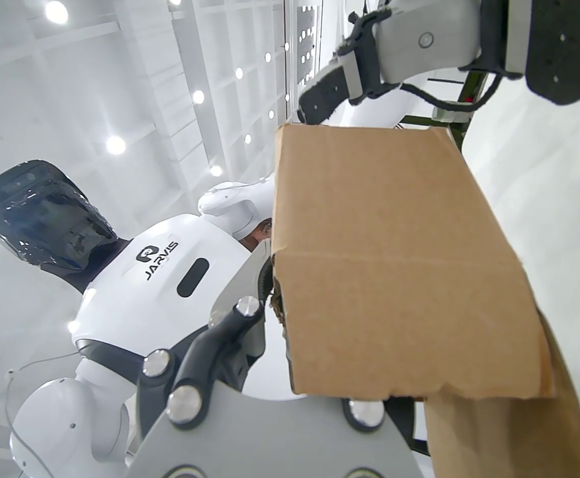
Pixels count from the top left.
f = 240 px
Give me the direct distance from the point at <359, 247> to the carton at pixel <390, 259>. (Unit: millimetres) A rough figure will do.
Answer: 9 mm
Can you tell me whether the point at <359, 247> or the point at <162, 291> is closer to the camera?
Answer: The point at <359, 247>
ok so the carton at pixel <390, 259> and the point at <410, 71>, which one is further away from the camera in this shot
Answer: The point at <410, 71>
